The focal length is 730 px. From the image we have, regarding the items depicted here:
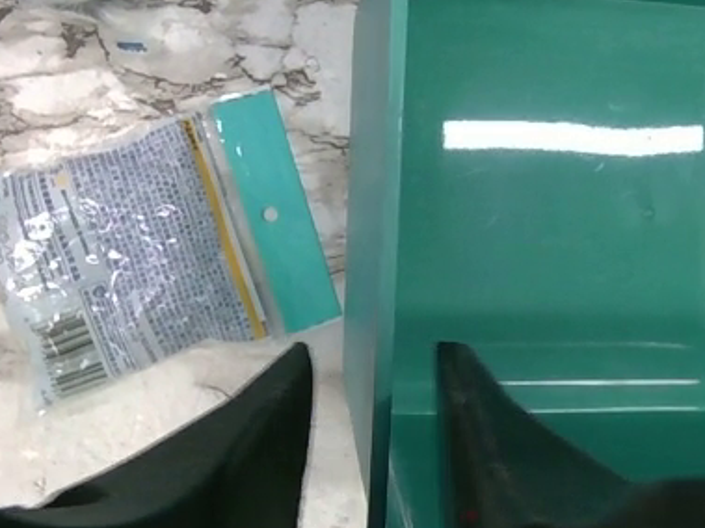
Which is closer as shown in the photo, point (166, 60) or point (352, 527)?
point (166, 60)

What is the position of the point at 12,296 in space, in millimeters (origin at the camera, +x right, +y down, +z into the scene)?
(-97, 9, 217)

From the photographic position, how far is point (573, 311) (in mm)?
245

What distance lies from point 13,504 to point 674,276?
232 mm

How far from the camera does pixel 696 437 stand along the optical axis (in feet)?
0.773

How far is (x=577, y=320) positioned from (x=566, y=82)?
3.16 inches

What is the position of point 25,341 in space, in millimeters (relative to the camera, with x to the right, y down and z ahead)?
(-95, 22, 219)

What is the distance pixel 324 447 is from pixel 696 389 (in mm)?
133

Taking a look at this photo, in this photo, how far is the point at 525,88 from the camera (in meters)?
0.236

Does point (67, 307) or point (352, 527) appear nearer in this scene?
point (67, 307)

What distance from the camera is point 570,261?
24.4 cm

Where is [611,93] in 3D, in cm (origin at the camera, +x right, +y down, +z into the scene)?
(8.7, -5.7, 23.9)

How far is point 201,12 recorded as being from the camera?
0.752 ft

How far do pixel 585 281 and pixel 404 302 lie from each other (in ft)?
0.207

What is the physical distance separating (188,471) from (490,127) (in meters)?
0.180

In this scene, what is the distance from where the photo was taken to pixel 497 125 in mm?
237

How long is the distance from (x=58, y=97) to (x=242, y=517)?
186mm

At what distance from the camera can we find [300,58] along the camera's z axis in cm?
23.3

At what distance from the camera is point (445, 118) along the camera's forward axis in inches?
9.23

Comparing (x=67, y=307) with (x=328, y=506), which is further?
(x=328, y=506)

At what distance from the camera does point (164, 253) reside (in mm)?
225
